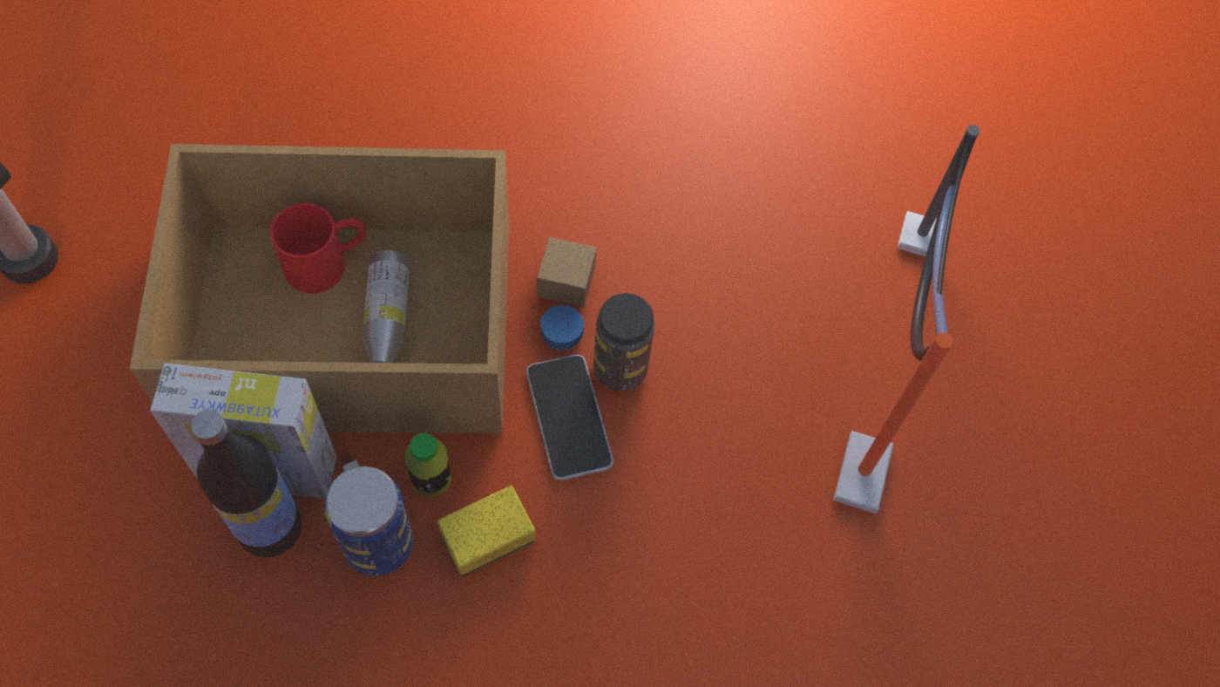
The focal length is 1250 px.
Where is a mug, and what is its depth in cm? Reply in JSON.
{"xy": [308, 237], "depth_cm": 163.0}
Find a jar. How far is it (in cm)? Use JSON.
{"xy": [369, 520], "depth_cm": 132.2}
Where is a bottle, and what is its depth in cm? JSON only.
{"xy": [385, 305], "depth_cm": 154.9}
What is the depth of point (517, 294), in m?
1.626
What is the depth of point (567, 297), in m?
1.608
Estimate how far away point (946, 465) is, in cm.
154.3
